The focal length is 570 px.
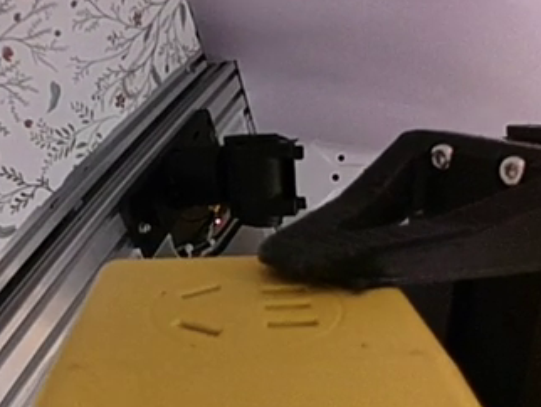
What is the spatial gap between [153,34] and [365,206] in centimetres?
50.9

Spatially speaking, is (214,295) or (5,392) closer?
(214,295)

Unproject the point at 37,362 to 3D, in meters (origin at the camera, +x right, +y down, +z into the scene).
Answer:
(-0.184, 0.123, 0.414)

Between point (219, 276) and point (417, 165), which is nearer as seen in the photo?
point (219, 276)

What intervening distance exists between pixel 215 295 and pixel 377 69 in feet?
2.090

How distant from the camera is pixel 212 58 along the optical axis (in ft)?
2.406

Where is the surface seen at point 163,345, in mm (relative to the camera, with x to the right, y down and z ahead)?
(-15, 20, 77)

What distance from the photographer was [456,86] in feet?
2.193

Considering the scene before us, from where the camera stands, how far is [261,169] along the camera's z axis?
0.525 m

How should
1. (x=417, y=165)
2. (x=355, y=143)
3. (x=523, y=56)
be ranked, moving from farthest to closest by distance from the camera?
(x=355, y=143)
(x=523, y=56)
(x=417, y=165)

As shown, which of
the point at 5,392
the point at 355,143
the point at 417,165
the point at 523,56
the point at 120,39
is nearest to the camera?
the point at 417,165

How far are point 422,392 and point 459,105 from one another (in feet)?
2.207

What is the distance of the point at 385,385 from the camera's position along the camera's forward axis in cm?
6.8

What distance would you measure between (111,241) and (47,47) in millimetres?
184

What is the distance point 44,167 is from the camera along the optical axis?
43.1cm

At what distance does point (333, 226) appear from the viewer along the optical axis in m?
0.109

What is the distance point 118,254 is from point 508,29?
0.492 meters

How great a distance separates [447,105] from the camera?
0.690 m

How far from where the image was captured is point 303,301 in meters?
0.092

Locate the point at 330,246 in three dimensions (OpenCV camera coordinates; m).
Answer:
(0.010, 0.007, 0.099)

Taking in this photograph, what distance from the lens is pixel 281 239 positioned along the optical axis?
0.104m

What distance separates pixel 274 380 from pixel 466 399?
0.96 inches

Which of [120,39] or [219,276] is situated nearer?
[219,276]
